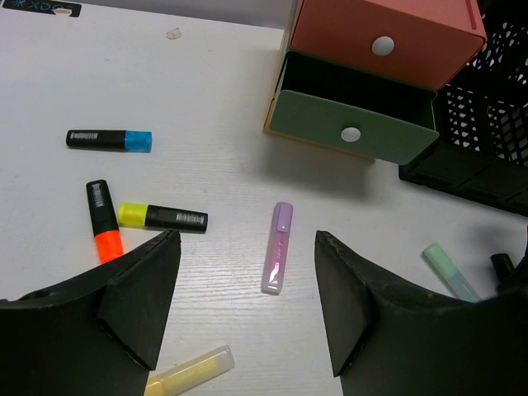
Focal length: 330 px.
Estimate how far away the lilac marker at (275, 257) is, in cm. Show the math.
Real span ≈ 11.6 cm
Edges: (270, 292), (285, 203)
Span in the image = √((285 − 270)² + (292 − 203)²) = 90 px
Depth = focal length × real span ÷ span in the image = 330 × 11.6 ÷ 90 = 42.5 cm
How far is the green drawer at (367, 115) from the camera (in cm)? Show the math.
Real span ≈ 18.5 cm
Edges: (277, 90), (438, 135)
Span in the image = √((438 − 277)² + (135 − 90)²) = 167 px
Depth = focal length × real span ÷ span in the image = 330 × 18.5 ÷ 167 = 36.6 cm
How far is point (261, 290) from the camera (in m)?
0.38
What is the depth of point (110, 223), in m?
0.37
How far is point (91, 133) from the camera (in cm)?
41.9
